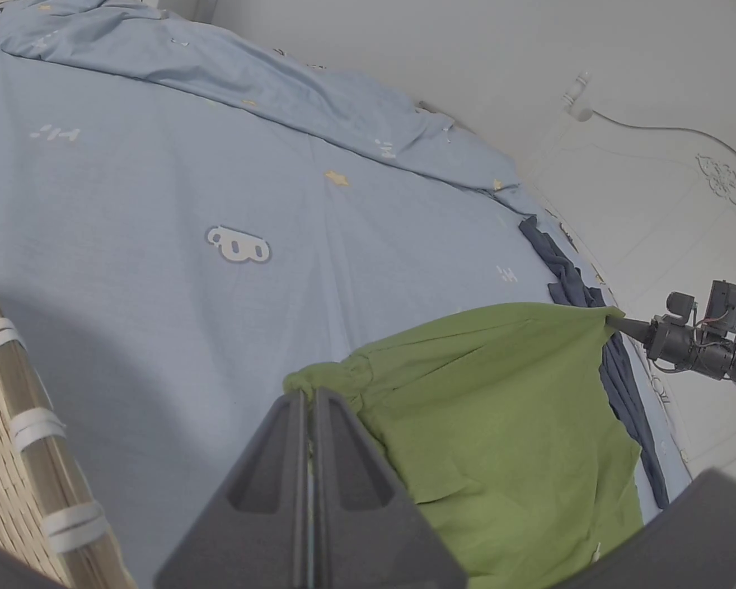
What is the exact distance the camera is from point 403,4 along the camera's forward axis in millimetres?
924

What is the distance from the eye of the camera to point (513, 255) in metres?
0.532

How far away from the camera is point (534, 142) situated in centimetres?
114.3

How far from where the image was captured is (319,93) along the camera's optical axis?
0.414 meters

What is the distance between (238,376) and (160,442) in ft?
0.181

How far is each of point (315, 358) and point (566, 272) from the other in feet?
2.077

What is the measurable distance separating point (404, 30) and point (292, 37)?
20.95 inches

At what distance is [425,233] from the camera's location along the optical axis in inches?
15.08

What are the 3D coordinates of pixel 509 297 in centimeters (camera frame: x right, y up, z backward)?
(20.3, -0.8, -41.0)

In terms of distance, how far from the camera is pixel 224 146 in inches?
10.40

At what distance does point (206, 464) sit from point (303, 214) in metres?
0.221

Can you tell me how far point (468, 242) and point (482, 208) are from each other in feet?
0.670

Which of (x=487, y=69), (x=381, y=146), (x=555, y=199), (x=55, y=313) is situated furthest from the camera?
(x=487, y=69)

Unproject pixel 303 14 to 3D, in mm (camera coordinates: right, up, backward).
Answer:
(-224, 1209, -883)

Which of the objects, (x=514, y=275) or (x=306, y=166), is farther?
(x=514, y=275)

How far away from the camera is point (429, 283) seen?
1.034ft

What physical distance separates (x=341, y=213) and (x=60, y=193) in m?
0.263

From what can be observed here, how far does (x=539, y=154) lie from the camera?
1097 mm

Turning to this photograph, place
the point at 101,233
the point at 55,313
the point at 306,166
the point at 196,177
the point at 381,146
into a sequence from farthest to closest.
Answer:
the point at 381,146, the point at 306,166, the point at 196,177, the point at 101,233, the point at 55,313

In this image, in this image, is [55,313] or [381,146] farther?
[381,146]

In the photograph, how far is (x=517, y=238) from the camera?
617 millimetres

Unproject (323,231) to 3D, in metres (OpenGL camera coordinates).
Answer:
(-0.041, 0.060, -0.270)
